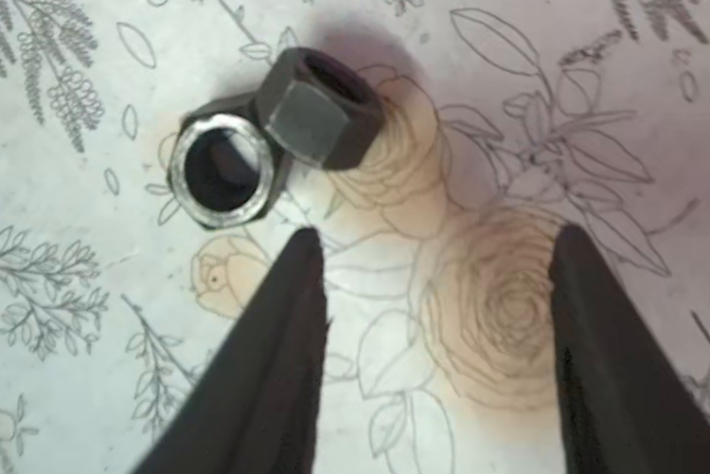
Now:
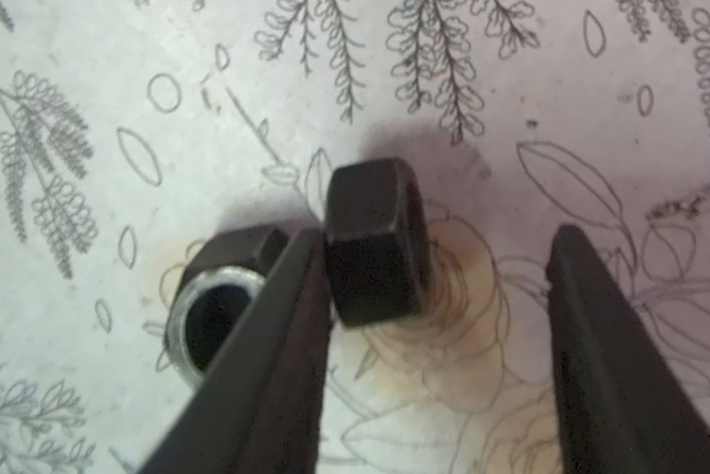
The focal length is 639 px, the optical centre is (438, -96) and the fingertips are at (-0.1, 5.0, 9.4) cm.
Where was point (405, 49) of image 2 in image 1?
out of view
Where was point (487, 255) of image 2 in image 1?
[429, 105]
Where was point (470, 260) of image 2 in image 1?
[416, 110]
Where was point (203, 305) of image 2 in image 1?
[198, 149]
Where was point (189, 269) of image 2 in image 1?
[183, 134]
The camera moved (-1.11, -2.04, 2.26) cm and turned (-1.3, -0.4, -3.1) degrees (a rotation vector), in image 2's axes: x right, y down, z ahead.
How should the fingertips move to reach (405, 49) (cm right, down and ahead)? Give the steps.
Same point in image 1: out of view, so can't triangulate
Estimated depth ≈ 11.0 cm
Right of the camera ≈ -0.6 cm
Down from the camera ≈ 2.3 cm
Offset = (right, down, depth) - fingertips = (-0.6, 2.3, 11.0) - (-0.1, 5.0, 9.4) = (-0.5, -2.7, 1.6) cm
Would closing now pinch that exact spot? no
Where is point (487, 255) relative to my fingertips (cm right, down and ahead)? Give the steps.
Same point in image 1: (429, 105)
Lens distortion: small
With the camera's turn undone = (429, 105) rotated by (1.3, 0.4, 3.1) degrees = (423, 89)
Disparity in y = 89 - 255 = -166 px
Pixels from centre = 89 - (-96) = 185 px
Depth = (focal length × move down - pixels from centre × move ahead) / disparity = (639 × (-2.04) - 185 × 2.26) / (-166) = (-1303.56 - 418.1) / (-166) = -1721.66 / (-166) = 10.4 cm
Right of the camera ≈ 0.8 cm
Down from the camera ≈ 5.3 cm
Offset = (right, down, depth) - fingertips = (0.8, 5.3, 10.4) - (-0.1, 5.0, 9.4) = (0.9, 0.3, 1.0) cm
Would closing now pinch that exact spot? maybe
